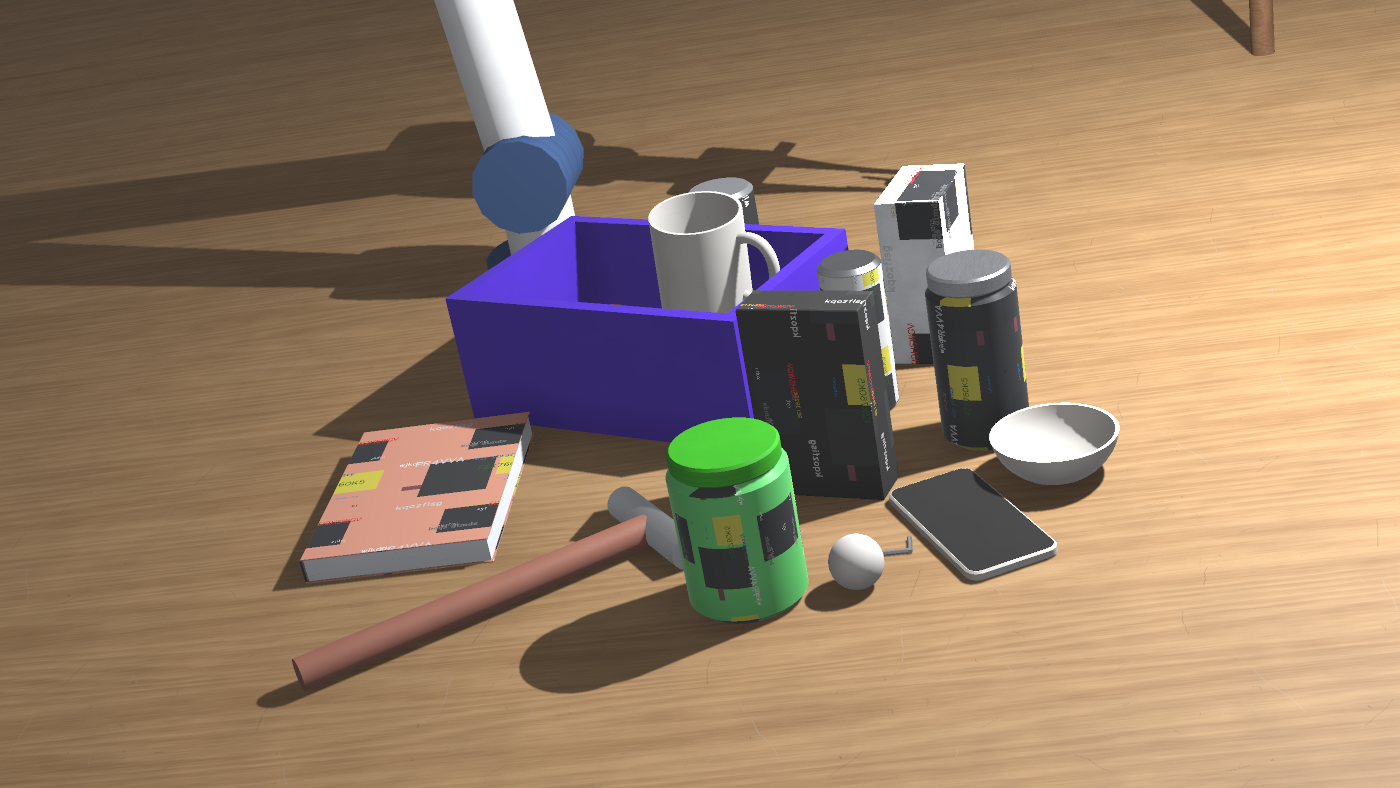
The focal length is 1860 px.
### Which of these is closer to the viewer: the bowl located at (1055, 441) or the spot at (851, 762)?
the spot at (851, 762)

### is the camera less than 9.8 ft away from the jar located at (736, 520)
Answer yes or no.
yes

### Please tell me the depth of the spot at (984, 215) as seen from the camera. (in feet)
6 ft

### Where along the depth axis is the spot at (329, 108), counting from the camera (feet)?
9 ft

### Distance of the hammer located at (498, 590) from the lens (feet)?
4 ft

